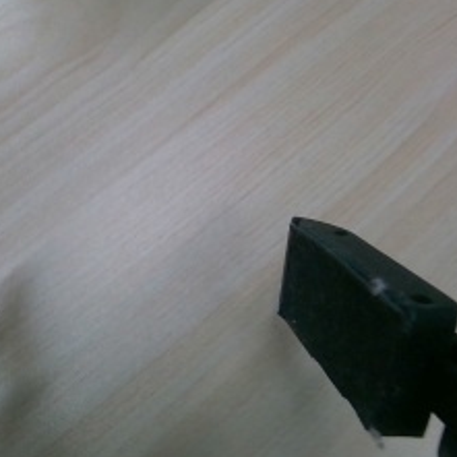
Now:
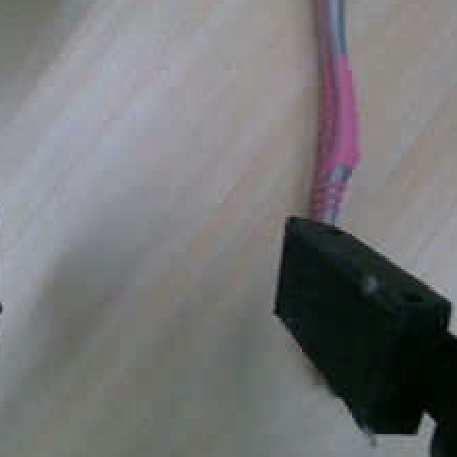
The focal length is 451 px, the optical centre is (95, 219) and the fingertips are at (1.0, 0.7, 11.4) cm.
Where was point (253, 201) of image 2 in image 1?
[424, 162]
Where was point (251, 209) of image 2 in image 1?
[422, 170]
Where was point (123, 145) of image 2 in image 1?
[278, 86]
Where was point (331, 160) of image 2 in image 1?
out of view
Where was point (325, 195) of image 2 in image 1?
out of view
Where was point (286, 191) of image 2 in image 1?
out of view
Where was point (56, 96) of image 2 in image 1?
[211, 32]
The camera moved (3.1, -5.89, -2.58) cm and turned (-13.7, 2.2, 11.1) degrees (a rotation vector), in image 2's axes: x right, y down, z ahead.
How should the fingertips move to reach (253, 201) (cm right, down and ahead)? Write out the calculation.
Match in image 1: (424, 162)
Lens distortion: small
Corrected for the turn = (424, 162) rotated by (13.7, -2.2, -11.1) degrees = (394, -15)
Disparity in y = -15 - 201 = -216 px
Pixels from centre = -15 - 219 = -234 px
Depth = (focal length · move down - pixels from centre · move ahead) / disparity = (451 · (-5.89) - (-234) · (-2.58)) / (-216) = (-2656.39 - 603.72) / (-216) = -3260.11 / (-216) = 15.1 cm
Right of the camera = (x - centre x) · depth / focal length = (253 - 95) · 15.1 / 451 = 5.3 cm
Down from the camera = (y - centre y) · depth / focal length = (201 - 219) · 15.1 / 451 = -0.6 cm
From the fingertips = (right, down, depth) - fingertips = (5.3, -0.6, 15.1) - (1.0, 0.7, 11.4) = (4.3, -1.3, 3.7) cm
If I closed now, would that point be between the fingertips? no
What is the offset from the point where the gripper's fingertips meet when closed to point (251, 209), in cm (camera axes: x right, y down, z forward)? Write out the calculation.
Match in image 1: (422, 170)
Lens distortion: small
Corrected for the turn = (422, 170) rotated by (13.7, -2.2, -11.1) degrees = (392, -6)
Disparity in y = -6 - 209 = -215 px
Pixels from centre = -6 - 219 = -225 px
Depth = (focal length · move down - pixels from centre · move ahead) / disparity = (451 · (-5.89) - (-225) · (-2.58)) / (-215) = (-2656.39 - 580.5) / (-215) = -3236.89 / (-215) = 15.1 cm
Right of the camera = (x - centre x) · depth / focal length = (251 - 95) · 15.1 / 451 = 5.2 cm
Down from the camera = (y - centre y) · depth / focal length = (209 - 219) · 15.1 / 451 = -0.3 cm
From the fingertips = (right, down, depth) - fingertips = (5.2, -0.3, 15.1) - (1.0, 0.7, 11.4) = (4.2, -1.0, 3.7) cm
If I closed now, would that point be between the fingertips? no
